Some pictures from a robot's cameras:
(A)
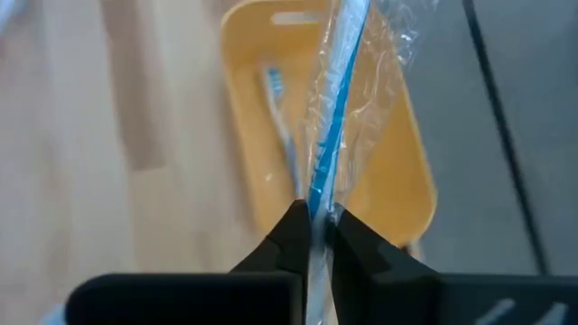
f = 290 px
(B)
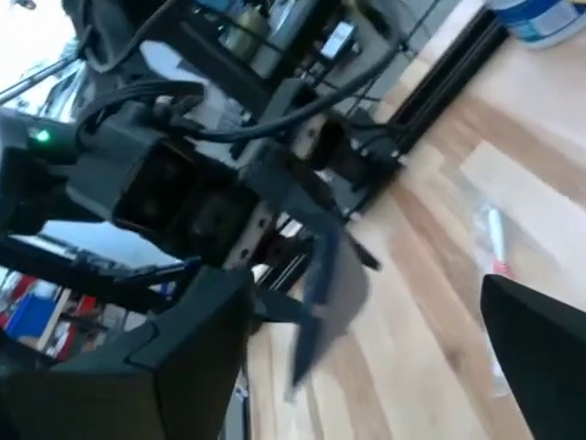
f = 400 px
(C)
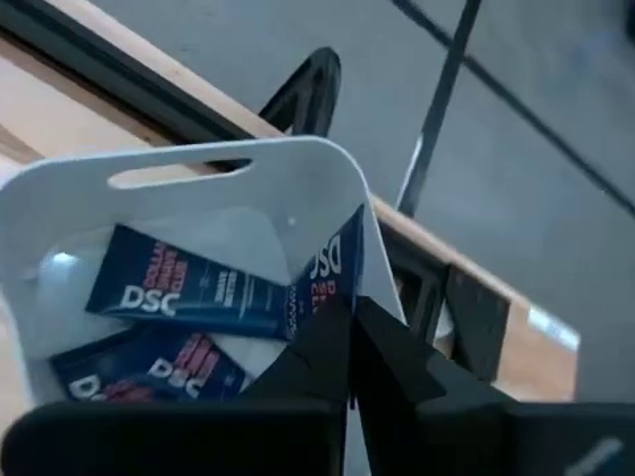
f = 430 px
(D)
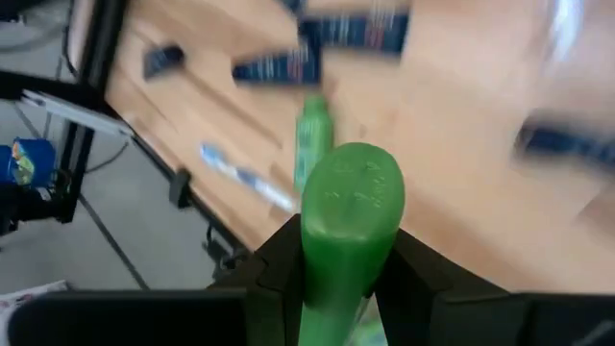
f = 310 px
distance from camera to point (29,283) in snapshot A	218 millimeters
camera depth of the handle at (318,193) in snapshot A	98 millimeters
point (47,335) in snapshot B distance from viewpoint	3404 millimeters
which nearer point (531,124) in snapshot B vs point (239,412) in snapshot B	point (531,124) in snapshot B
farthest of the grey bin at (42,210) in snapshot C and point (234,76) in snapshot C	point (234,76) in snapshot C
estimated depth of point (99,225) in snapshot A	236 millimeters
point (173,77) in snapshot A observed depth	269 millimeters
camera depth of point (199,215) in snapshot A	258 millimeters
